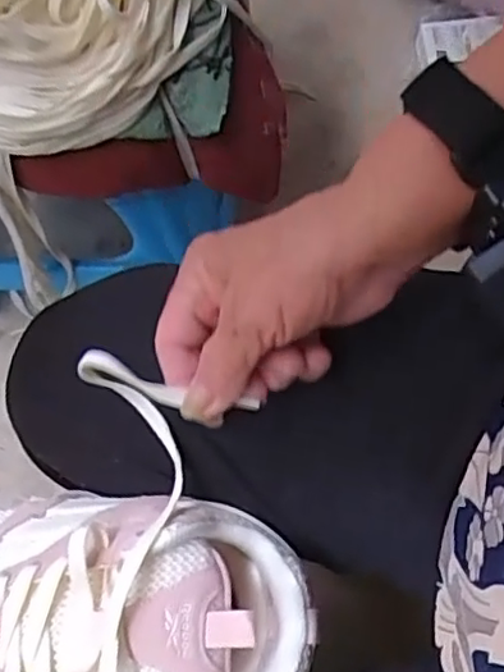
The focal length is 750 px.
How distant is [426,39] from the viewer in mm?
862

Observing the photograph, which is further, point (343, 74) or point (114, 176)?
point (343, 74)

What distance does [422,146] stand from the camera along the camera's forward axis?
0.919 ft

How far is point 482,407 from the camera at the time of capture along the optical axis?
34.3cm

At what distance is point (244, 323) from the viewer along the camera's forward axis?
288 millimetres

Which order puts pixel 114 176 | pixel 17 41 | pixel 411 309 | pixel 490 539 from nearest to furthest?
pixel 490 539 < pixel 411 309 < pixel 17 41 < pixel 114 176

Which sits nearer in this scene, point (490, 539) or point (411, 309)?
point (490, 539)

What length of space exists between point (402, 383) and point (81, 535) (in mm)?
159

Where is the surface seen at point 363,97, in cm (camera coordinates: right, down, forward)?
(13.3, -28.0, 90.1)

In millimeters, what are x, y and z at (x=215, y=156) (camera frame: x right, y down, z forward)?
(-26, -127, 544)

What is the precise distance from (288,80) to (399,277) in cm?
62.8

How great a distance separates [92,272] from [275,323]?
16.66 inches

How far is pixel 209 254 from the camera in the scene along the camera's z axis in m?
0.31

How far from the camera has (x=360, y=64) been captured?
0.91 m

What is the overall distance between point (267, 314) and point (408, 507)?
135 mm

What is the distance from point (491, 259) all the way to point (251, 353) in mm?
97

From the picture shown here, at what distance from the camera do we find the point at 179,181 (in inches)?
21.79

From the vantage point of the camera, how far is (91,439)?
1.249ft

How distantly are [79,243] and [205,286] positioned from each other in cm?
54.3

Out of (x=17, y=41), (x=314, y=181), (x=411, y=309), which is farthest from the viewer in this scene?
(x=314, y=181)

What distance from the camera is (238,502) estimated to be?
0.37 m

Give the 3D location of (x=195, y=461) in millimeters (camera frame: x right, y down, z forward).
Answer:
(-28, 62, 365)

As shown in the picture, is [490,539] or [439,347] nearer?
[490,539]
